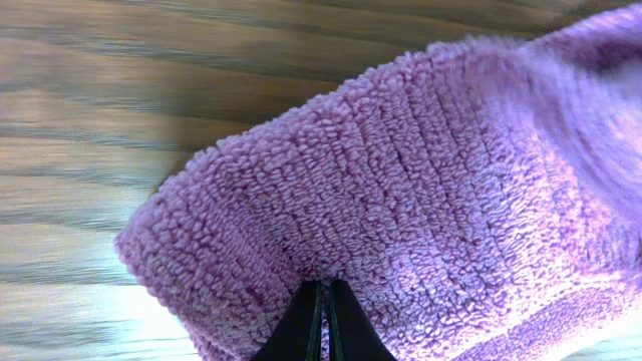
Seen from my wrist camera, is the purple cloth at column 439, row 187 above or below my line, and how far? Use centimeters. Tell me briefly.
Estimate: 4 centimeters up.
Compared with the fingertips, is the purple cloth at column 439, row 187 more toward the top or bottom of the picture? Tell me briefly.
The purple cloth at column 439, row 187 is closer to the top edge than the fingertips.
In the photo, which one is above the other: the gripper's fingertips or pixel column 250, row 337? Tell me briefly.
In the photo, the gripper's fingertips are above pixel column 250, row 337.
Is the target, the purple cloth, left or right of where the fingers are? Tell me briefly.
Right, I think.
